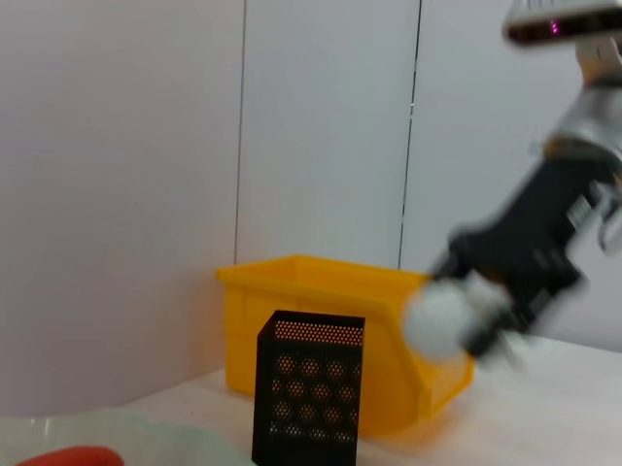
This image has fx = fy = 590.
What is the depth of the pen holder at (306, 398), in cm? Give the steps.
True size ≈ 7.0 cm
Edges: (255, 387), (361, 393)
Apparent size = √((361 - 255)² + (393 - 387)²) = 106 px
Depth = focal length · true size / apparent size = 590 · 7.0 / 106 = 39.0 cm
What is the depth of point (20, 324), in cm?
43.9
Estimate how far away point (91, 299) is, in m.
0.487
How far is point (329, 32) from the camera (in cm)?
73.6
